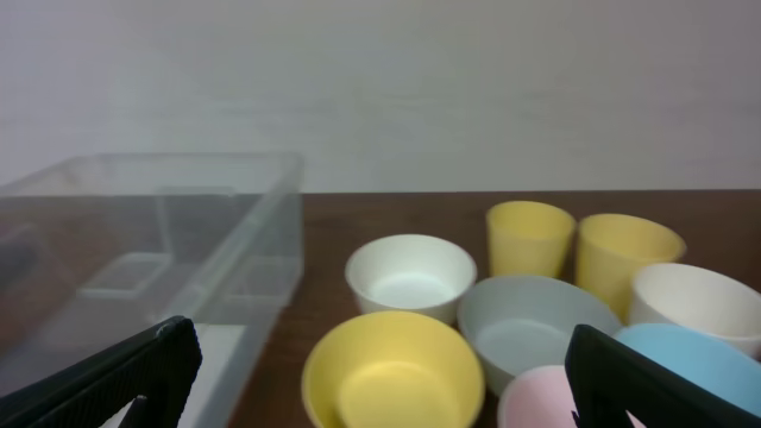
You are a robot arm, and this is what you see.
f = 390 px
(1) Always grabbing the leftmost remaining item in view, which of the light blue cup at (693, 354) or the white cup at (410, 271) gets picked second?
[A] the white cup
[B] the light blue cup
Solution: B
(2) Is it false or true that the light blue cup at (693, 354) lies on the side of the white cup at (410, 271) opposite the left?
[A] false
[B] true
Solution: B
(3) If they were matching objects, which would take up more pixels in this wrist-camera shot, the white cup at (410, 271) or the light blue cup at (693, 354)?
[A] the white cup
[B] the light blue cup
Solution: B
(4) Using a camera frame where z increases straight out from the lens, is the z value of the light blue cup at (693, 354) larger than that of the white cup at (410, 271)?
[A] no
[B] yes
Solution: A
